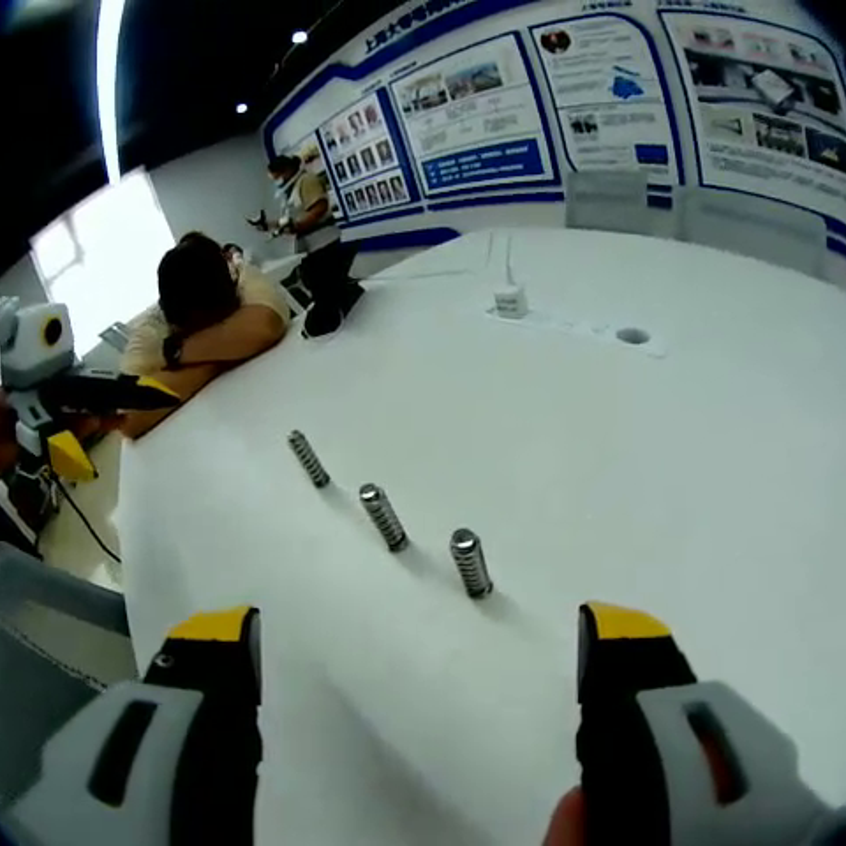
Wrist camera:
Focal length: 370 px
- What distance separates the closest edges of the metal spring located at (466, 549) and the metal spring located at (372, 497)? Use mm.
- Approximately 58 mm.
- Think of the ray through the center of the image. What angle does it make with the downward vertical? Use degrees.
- Approximately 54°.
